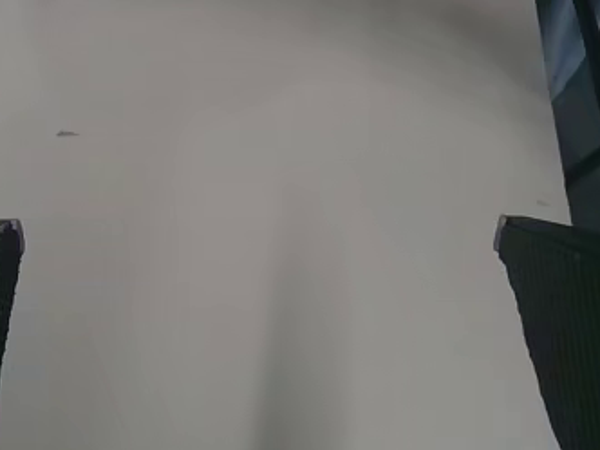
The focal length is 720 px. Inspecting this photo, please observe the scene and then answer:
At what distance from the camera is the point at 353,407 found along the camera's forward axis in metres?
0.191

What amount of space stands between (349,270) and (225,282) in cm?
3.9

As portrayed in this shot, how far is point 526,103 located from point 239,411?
0.183 metres

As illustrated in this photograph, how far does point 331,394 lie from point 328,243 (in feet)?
0.162

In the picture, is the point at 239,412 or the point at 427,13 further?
the point at 427,13

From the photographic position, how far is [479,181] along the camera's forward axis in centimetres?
26.1

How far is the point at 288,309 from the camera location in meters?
0.204

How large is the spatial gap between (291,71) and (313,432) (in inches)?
5.46

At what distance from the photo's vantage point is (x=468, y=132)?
27.6 centimetres

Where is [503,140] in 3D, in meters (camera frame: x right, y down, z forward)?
(0.075, -0.032, 0.280)

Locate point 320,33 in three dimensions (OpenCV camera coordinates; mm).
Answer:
(8, -77, 290)

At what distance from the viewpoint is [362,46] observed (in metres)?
0.291

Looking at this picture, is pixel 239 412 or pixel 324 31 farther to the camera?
pixel 324 31

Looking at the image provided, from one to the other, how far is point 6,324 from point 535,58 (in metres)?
0.280

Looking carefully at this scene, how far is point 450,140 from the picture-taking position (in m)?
0.271

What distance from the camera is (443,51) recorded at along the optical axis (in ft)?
1.000

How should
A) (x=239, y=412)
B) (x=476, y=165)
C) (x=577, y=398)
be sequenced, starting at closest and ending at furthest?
1. (x=577, y=398)
2. (x=239, y=412)
3. (x=476, y=165)

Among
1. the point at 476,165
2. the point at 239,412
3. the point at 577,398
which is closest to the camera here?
the point at 577,398

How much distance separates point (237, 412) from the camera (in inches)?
7.12

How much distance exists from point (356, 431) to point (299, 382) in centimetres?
1.8

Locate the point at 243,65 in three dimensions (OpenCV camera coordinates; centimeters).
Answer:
(-2.1, -5.9, 26.4)

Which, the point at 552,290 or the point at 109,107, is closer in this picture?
the point at 552,290

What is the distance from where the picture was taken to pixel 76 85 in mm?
235
